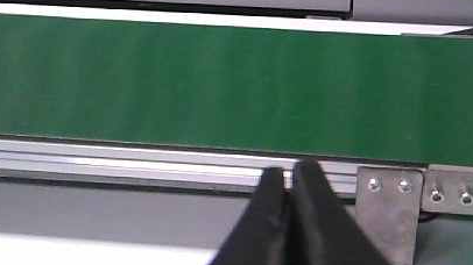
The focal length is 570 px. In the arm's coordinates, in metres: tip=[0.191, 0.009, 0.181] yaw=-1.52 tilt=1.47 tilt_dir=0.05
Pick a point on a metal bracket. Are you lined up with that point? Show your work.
Metal bracket: pixel (390, 210)
Spot straight below the gripper: below the image
Error right in the image: about 0.055 m
Error up in the image: about 0.146 m
Image right, in the arm's axes = (cos(yaw), sin(yaw)) = (cos(-1.52), sin(-1.52)) = (0.051, -0.999)
Image up, in the arm's axes = (-sin(yaw), cos(yaw)) = (0.999, 0.051)
Move = error right * image right + error up * image up = 0.055 * (0.051, -0.999) + 0.146 * (0.999, 0.051) = (0.149, -0.047) m
Target = tip + move = (0.191, 0.009) + (0.149, -0.047) = (0.340, -0.038) m
Length of the move = sqrt(0.149^2 + (-0.047)^2) = 0.156 m
Lined up (within 0.02 m)? 0.156 >= 0.02, so no
